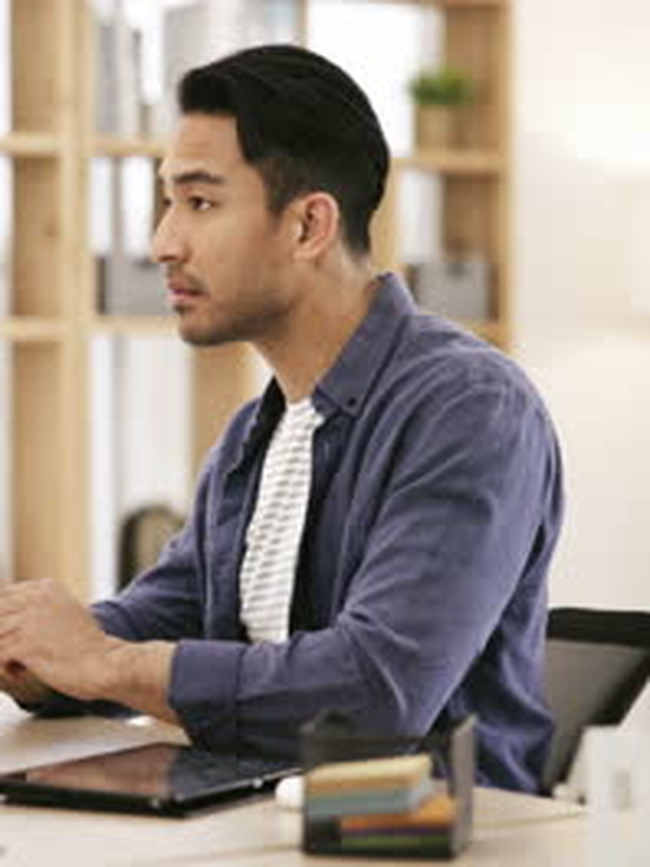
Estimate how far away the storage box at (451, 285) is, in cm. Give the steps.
Opposite edges: (409, 288), (495, 288)
True span ≈ 20.7 cm
Apparent span = 495 - 409 = 86 px
Focal length ≈ 3710 px
Distance = focal length × true span / apparent span = 3710 × 20.7 / 86 = 893.0 cm
